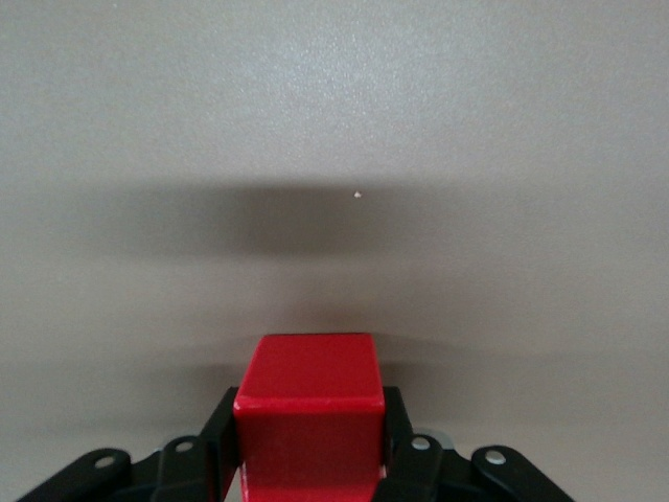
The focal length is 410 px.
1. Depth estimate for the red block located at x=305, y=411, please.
Roughly 129 mm from the viewpoint.
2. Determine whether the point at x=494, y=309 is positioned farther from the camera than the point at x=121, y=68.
Yes.
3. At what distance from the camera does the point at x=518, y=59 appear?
Approximately 149 mm.
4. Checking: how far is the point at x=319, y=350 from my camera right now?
The point at x=319, y=350 sits about 161 mm away.
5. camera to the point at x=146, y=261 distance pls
The point at x=146, y=261 sits about 165 mm away.
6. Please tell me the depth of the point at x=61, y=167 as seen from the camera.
154 mm or so.
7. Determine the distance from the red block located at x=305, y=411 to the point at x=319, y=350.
I'd say 34 mm.
